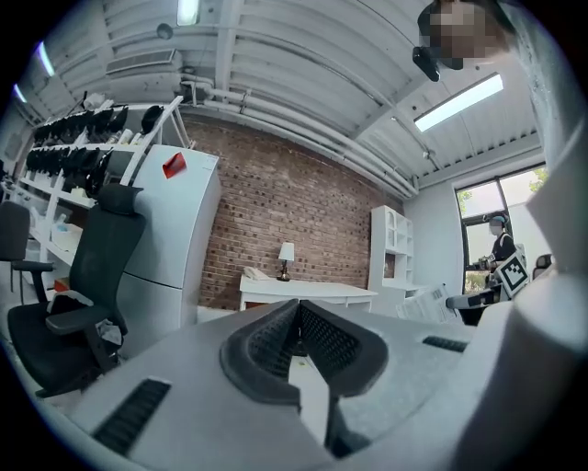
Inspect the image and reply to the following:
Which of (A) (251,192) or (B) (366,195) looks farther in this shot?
(B) (366,195)

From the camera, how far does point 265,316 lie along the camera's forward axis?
79mm

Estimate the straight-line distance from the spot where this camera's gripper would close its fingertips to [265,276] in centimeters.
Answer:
116.7

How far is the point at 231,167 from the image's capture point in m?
1.370

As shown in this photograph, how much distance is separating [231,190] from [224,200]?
12.7 cm

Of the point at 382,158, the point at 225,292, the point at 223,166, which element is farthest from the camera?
the point at 382,158

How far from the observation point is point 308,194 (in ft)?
5.557

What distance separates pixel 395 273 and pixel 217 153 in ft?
10.286

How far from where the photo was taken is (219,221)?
1.268m

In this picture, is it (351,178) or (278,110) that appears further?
(351,178)

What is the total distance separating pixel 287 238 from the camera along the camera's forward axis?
1515mm

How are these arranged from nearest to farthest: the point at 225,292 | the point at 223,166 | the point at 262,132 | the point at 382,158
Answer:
the point at 225,292 < the point at 223,166 < the point at 262,132 < the point at 382,158

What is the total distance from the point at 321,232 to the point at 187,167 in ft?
4.789

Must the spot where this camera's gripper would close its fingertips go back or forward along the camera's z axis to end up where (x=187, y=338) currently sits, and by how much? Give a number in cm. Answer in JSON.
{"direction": "back", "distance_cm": 6.0}

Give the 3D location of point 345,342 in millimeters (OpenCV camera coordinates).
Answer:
(27, 58, 60)

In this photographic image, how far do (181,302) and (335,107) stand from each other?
8.183 ft

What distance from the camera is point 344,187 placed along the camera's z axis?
195.2 cm

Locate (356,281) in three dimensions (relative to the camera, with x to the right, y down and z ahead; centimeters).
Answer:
(84.7, 67.3, 181.2)

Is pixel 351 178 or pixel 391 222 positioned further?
pixel 351 178

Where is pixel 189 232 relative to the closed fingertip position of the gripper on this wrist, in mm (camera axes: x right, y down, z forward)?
(-595, -60, 549)

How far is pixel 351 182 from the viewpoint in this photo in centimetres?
203.2

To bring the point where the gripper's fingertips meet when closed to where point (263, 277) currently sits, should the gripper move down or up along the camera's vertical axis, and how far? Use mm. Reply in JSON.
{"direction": "down", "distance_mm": 326}

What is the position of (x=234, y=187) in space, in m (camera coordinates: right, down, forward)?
(-0.650, -0.492, 1.365)

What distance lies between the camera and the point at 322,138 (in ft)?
5.119

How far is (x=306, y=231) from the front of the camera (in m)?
1.617

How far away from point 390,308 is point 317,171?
2.010 m

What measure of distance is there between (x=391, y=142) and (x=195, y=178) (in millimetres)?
2602
